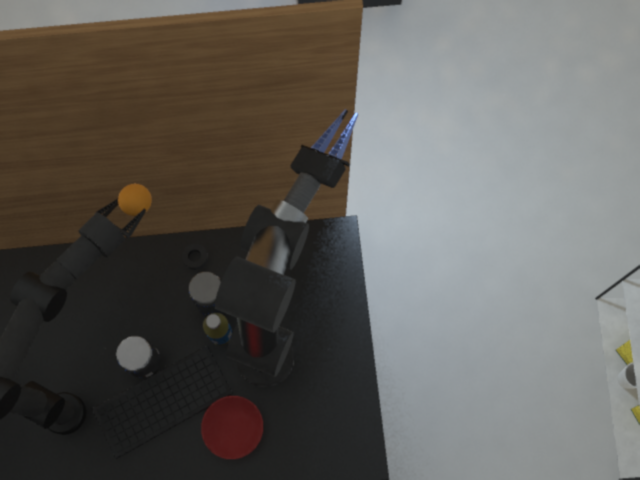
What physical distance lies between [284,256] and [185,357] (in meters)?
0.478

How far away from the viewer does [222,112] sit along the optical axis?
1852 millimetres

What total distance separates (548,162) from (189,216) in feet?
4.152

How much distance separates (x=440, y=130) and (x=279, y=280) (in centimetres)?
158.5

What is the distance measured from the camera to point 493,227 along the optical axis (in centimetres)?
273.2

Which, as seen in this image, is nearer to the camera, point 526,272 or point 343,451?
point 343,451

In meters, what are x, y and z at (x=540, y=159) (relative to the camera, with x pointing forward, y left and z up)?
(2.810, -0.774, 0.283)

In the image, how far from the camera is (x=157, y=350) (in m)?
1.893

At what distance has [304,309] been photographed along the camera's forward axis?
1.938 metres

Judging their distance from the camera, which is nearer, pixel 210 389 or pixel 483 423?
pixel 210 389

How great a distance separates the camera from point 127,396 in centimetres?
186.1

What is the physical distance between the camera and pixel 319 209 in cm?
253.0

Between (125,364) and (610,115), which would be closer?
(125,364)

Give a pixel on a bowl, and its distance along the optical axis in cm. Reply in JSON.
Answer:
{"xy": [232, 427], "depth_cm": 184.8}

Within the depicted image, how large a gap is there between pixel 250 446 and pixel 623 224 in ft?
5.226

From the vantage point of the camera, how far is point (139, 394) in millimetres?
1862

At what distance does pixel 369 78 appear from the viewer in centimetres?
291.2

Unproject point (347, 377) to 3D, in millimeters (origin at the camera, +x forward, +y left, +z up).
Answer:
(1887, -65, -324)
